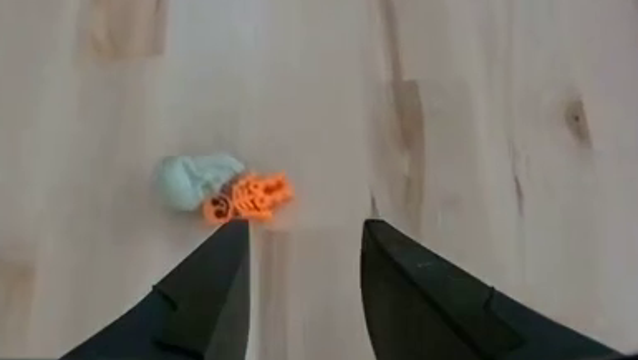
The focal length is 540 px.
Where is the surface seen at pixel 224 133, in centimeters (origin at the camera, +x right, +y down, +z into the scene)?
(-4.0, -1.9, 22.2)

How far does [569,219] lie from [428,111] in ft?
0.218

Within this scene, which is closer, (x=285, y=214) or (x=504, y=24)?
(x=285, y=214)

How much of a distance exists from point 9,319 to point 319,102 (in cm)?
14.8

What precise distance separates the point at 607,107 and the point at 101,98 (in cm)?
21.1

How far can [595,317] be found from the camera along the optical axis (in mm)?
200

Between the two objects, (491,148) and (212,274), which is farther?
(491,148)

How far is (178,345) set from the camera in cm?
6.0

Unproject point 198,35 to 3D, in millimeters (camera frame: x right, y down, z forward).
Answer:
(-55, -65, 238)

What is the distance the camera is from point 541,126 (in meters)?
0.225

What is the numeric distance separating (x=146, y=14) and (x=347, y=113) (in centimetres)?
10.5

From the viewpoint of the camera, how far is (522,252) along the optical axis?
0.680 ft

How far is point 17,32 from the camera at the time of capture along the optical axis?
0.779 ft

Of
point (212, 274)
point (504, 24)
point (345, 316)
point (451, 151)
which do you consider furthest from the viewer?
point (504, 24)

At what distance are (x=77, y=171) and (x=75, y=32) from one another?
2.77 inches

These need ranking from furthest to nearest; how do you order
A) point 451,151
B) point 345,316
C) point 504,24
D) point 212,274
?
point 504,24 > point 451,151 > point 345,316 > point 212,274

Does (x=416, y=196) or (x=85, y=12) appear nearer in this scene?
(x=416, y=196)

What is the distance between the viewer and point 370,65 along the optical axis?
0.233 m

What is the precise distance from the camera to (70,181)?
21.3 cm

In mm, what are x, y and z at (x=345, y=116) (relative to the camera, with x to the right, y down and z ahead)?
(10, -26, 225)

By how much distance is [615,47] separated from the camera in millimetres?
238

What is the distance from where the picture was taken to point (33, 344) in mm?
192
